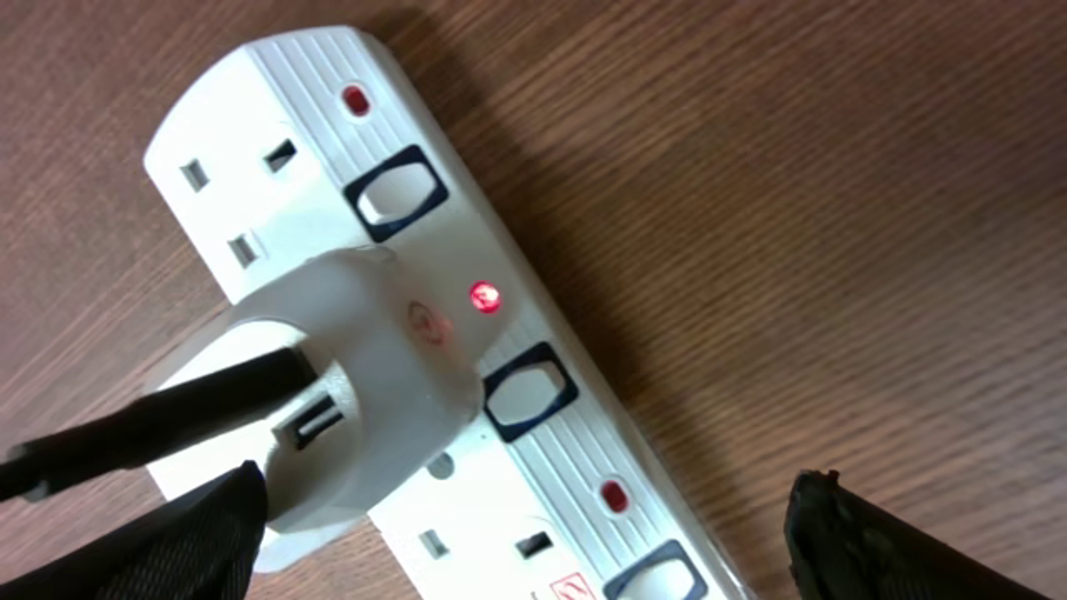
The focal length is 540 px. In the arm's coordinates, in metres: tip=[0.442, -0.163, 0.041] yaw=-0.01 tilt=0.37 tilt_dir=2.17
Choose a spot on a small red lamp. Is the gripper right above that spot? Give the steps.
Small red lamp: pixel (485, 297)
Going straight down, the gripper lands at: (554, 438)
Gap right in the image ≈ -0.016 m
Gap up in the image ≈ 0.031 m
Image right, in the arm's axes = (cos(yaw), sin(yaw)) = (cos(-0.01), sin(-0.01)) = (1.000, -0.010)
Image up, in the arm's axes = (-sin(yaw), cos(yaw)) = (0.010, 1.000)
Move = gap right × image right + gap up × image up = -0.016 × (1.000, -0.010) + 0.031 × (0.010, 1.000) = (-0.016, 0.031) m
New position = tip + move = (0.442, -0.163) + (-0.016, 0.031) = (0.426, -0.132) m
Length of the move = √((-0.016)² + 0.031²) = 0.035 m
Lined up (within 0.02 m)? 0.035 ≥ 0.02, so no
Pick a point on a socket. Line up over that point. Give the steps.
Socket: pixel (576, 459)
Going straight down, the gripper lands at: (554, 438)
Gap right in the image ≈ 0.005 m
Gap up in the image ≈ -0.005 m
Image right, in the arm's axes = (cos(yaw), sin(yaw)) = (cos(-0.01), sin(-0.01)) = (1.000, -0.010)
Image up, in the arm's axes = (-sin(yaw), cos(yaw)) = (0.010, 1.000)
Move = gap right × image right + gap up × image up = 0.005 × (1.000, -0.010) + (-0.005) × (0.010, 1.000) = (0.005, -0.005) m
New position = tip + move = (0.442, -0.163) + (0.005, -0.005) = (0.447, -0.168) m
Length of the move = √(0.005² + (-0.005)²) = 0.007 m
Lined up to begin with (within 0.02 m)? 0.007 < 0.02, so yes
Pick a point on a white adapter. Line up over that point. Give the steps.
White adapter: pixel (359, 357)
Going straight down, the gripper lands at: (554, 438)
Gap right in the image ≈ -0.027 m
Gap up in the image ≈ 0.025 m
Image right, in the arm's axes = (cos(yaw), sin(yaw)) = (cos(-0.01), sin(-0.01)) = (1.000, -0.010)
Image up, in the arm's axes = (-sin(yaw), cos(yaw)) = (0.010, 1.000)
Move = gap right × image right + gap up × image up = -0.027 × (1.000, -0.010) + 0.025 × (0.010, 1.000) = (-0.027, 0.025) m
New position = tip + move = (0.442, -0.163) + (-0.027, 0.025) = (0.415, -0.138) m
Length of the move = √((-0.027)² + 0.025²) = 0.037 m
Lined up to begin with (within 0.02 m)? 0.037 ≥ 0.02, so no
